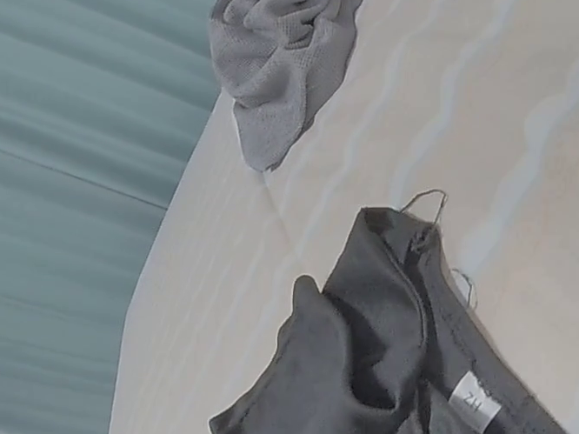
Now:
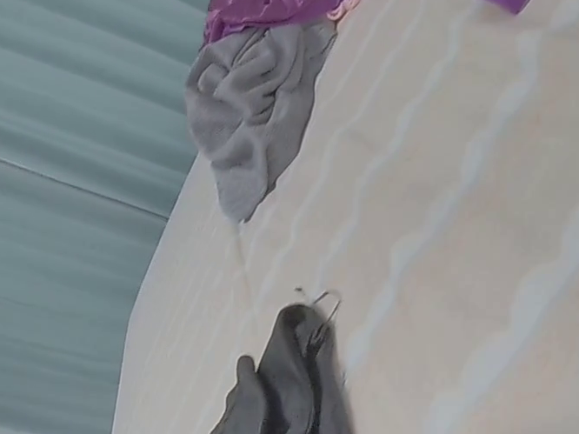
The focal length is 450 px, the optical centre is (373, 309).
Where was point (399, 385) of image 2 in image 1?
[574, 270]
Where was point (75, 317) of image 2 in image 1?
[69, 314]
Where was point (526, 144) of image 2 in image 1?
out of view
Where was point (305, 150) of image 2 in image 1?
[356, 73]
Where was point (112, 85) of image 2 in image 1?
[110, 70]
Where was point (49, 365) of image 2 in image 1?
[43, 366]
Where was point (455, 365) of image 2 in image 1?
out of view
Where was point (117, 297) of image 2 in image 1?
[113, 294]
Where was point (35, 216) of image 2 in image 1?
[28, 208]
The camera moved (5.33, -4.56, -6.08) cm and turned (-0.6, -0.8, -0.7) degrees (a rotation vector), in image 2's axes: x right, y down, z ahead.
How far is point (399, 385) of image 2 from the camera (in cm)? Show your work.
Match in image 1: (574, 270)
Lens distortion: too large to triangulate
Estimated depth ≈ 19.3 cm
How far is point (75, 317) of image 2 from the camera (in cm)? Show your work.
Match in image 1: (69, 314)
Lens distortion: too large to triangulate
Estimated depth ≈ 187.8 cm
